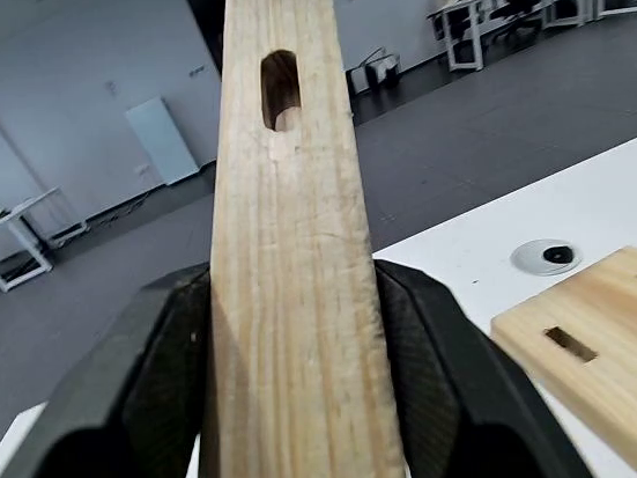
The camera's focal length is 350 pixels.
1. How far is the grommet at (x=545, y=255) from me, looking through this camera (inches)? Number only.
15.4
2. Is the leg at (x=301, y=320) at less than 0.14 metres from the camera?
yes
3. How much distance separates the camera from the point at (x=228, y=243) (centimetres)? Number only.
9.0
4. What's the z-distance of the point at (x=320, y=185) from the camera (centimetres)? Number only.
9.4
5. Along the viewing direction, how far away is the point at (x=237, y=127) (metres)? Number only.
0.106
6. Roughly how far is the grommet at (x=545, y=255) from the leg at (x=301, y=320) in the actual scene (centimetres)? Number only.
40.5
